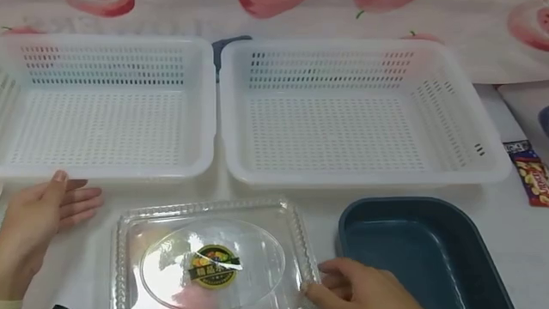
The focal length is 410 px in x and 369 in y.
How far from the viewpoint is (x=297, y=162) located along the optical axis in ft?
2.070

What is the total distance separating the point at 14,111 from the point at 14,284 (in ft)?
1.121

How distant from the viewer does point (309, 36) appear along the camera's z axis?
2.076 ft

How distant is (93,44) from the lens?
59.7 cm

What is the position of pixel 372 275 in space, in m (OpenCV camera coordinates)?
(0.086, 0.120, 0.398)

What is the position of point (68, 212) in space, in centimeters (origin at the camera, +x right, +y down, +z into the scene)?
(-24.5, 7.8, 46.8)

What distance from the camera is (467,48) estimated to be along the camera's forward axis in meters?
0.682

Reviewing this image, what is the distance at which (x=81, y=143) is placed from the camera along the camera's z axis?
1.948ft

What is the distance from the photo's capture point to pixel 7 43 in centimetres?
56.3

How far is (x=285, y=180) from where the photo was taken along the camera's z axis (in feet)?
1.995

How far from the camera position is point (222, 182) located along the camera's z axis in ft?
1.958

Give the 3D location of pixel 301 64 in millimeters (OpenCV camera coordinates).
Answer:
(42, -158, 657)

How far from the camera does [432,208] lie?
0.556 metres
